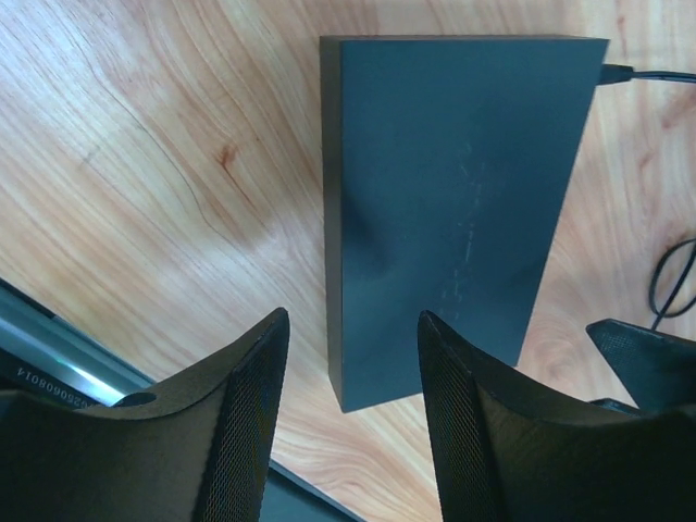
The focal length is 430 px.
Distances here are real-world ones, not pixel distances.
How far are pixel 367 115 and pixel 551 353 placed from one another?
0.725 feet

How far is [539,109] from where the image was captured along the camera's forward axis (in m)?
0.151

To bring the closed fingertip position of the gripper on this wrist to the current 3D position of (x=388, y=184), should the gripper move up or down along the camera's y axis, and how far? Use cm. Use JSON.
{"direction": "up", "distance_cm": 4.8}

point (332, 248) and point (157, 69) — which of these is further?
point (332, 248)

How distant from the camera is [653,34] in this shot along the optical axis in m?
0.180

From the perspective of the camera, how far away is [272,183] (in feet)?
0.524

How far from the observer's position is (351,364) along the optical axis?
186 millimetres

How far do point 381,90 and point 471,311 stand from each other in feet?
0.356

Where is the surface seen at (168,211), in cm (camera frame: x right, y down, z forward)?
(-6.8, -1.9, 15.2)

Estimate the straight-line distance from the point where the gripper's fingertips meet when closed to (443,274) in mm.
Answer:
49

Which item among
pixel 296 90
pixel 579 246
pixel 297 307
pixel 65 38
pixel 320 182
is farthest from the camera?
pixel 579 246

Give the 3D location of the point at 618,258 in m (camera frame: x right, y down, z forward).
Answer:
(0.157, -0.003, 0.251)

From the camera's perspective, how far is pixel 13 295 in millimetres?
149

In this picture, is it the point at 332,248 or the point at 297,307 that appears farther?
the point at 297,307

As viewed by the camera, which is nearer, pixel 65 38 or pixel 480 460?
pixel 480 460

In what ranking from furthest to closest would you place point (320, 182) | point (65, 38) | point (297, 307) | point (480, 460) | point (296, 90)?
1. point (297, 307)
2. point (320, 182)
3. point (296, 90)
4. point (65, 38)
5. point (480, 460)

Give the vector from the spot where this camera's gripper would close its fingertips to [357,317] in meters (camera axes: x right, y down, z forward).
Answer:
(0.002, 0.001, 0.024)

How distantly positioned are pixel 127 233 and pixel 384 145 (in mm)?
96

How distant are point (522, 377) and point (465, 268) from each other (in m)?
0.093

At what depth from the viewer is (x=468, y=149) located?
150 millimetres

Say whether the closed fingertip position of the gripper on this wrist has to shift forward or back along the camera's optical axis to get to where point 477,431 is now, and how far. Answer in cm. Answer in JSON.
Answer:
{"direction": "back", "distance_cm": 7.1}

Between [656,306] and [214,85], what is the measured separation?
12.22 inches

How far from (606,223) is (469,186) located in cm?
12.1

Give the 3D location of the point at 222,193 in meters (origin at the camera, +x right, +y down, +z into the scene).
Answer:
(-0.049, -0.026, 0.156)

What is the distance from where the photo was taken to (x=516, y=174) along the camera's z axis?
6.39 inches

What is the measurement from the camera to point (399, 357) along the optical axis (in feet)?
0.635

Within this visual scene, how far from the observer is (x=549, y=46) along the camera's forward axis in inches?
5.50
